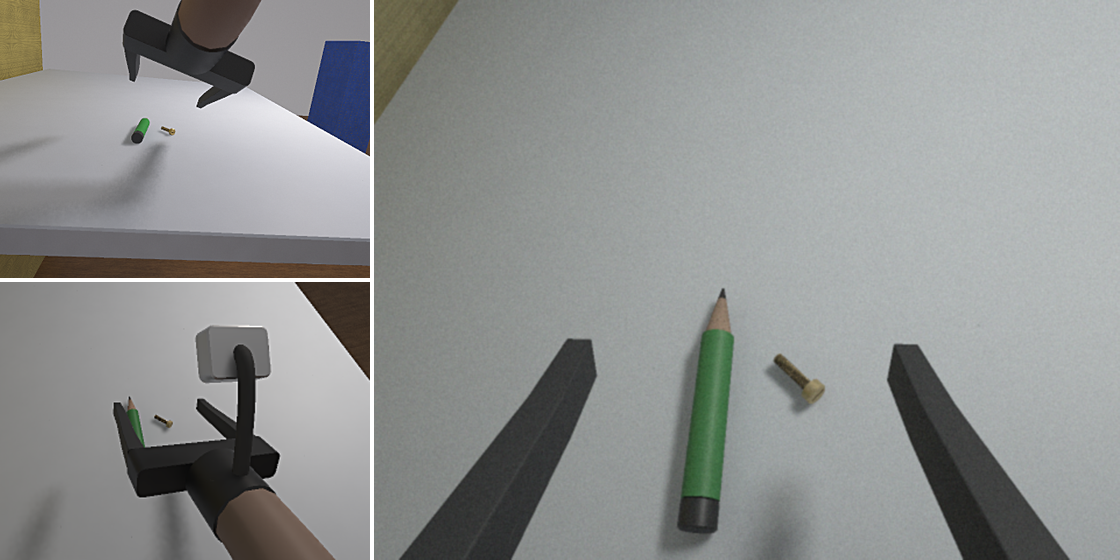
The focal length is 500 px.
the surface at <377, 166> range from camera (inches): 20.4
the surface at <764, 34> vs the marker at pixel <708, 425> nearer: marker at pixel <708, 425>
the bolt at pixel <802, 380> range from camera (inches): 9.6
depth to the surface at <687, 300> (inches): 11.9
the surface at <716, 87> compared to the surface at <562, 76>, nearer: surface at <716, 87>
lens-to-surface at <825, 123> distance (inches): 14.0
